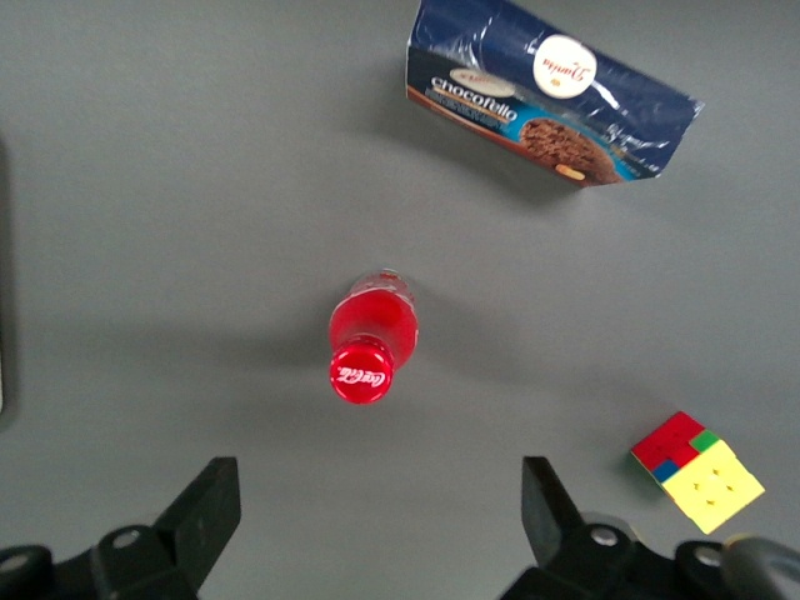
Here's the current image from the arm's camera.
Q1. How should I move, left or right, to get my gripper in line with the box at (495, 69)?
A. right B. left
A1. A. right

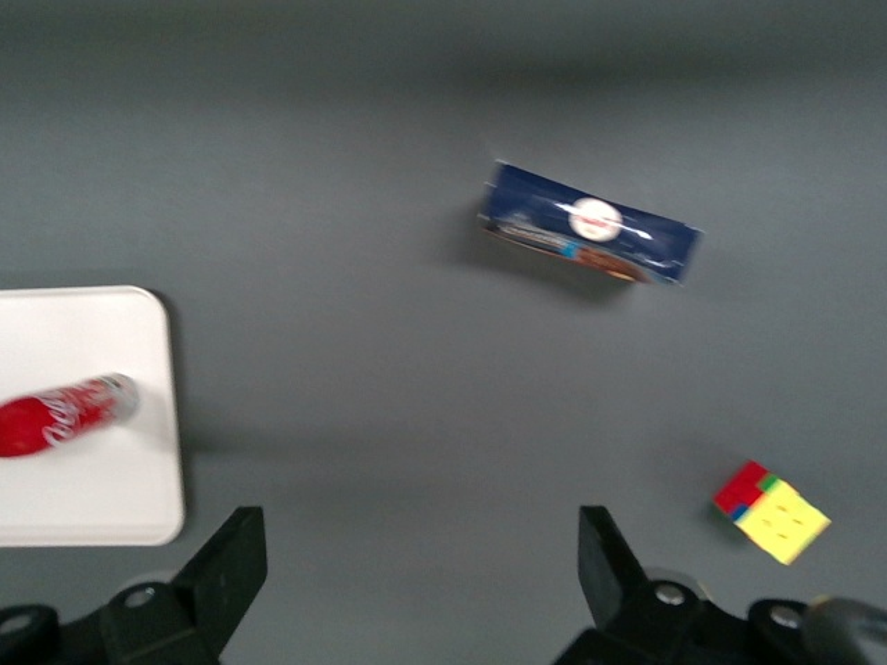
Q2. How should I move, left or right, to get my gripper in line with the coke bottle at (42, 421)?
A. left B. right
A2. A. left

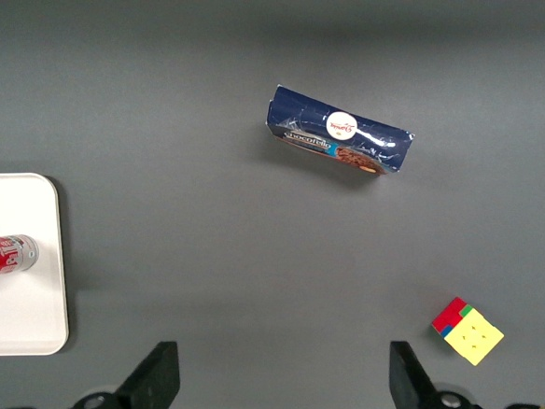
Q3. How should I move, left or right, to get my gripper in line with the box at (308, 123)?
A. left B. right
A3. B. right

